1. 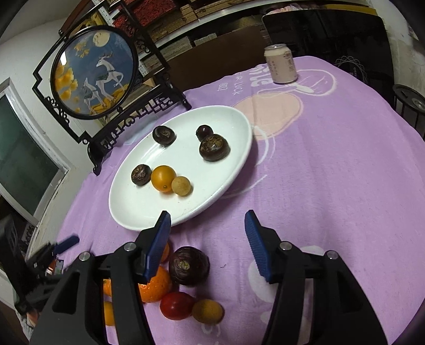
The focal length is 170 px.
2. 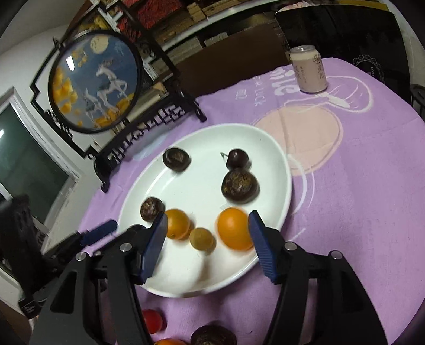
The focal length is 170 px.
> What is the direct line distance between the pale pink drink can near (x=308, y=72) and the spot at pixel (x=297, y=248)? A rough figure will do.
30 centimetres
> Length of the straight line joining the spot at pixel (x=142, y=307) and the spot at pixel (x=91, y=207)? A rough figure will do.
43 centimetres
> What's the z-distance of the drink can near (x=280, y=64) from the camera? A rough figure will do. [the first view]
29 centimetres
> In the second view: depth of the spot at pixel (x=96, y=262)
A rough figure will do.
6 centimetres
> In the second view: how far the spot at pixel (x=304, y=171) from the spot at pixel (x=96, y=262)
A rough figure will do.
21 centimetres
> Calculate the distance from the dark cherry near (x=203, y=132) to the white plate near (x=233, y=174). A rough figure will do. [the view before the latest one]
12 centimetres
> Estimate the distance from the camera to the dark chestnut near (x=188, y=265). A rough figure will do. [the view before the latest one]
14 centimetres
